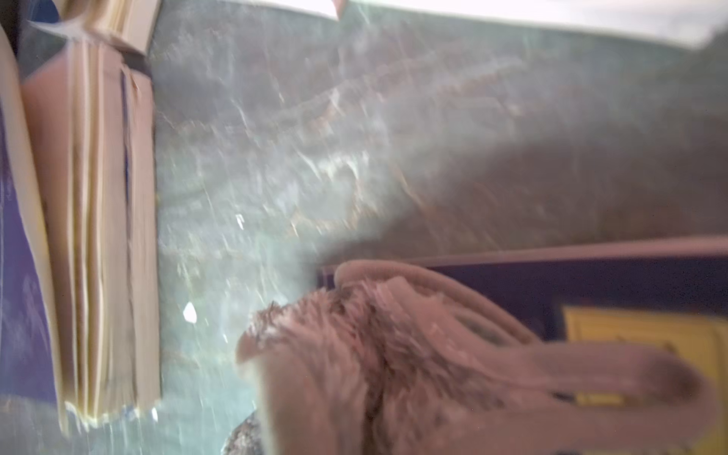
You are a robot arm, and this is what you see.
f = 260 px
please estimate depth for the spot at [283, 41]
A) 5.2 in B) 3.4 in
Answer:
A) 5.2 in
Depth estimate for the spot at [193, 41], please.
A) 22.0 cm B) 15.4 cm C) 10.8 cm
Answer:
B) 15.4 cm
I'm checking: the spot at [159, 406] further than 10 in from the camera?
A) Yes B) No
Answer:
B) No
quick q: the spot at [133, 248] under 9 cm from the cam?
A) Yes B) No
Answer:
B) No
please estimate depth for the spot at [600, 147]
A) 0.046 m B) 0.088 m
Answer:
B) 0.088 m
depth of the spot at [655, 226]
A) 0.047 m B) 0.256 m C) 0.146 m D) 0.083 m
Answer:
D) 0.083 m
